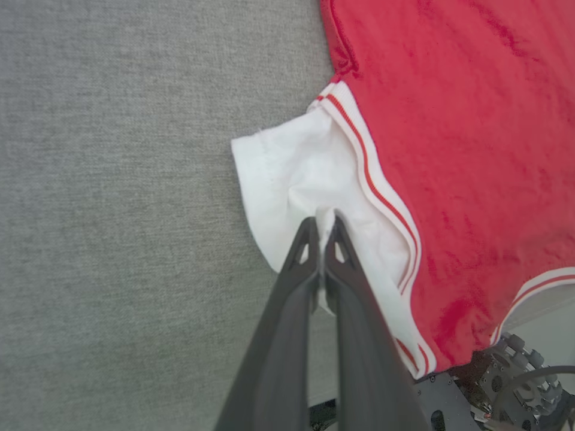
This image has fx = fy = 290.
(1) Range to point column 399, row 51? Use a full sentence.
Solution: Relative to the camera, point column 399, row 51 sits at a depth of 15.9 centimeters.
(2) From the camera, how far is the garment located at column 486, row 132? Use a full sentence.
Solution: The garment located at column 486, row 132 is at a depth of 17.8 centimeters.
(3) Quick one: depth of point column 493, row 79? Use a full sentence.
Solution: The estimated depth of point column 493, row 79 from the camera is 18.1 centimeters.
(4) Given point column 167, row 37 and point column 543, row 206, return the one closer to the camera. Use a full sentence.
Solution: Of point column 167, row 37 and point column 543, row 206, the lower depth value goes to point column 167, row 37.
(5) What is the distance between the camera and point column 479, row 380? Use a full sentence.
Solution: The depth of point column 479, row 380 is 39.4 centimeters.
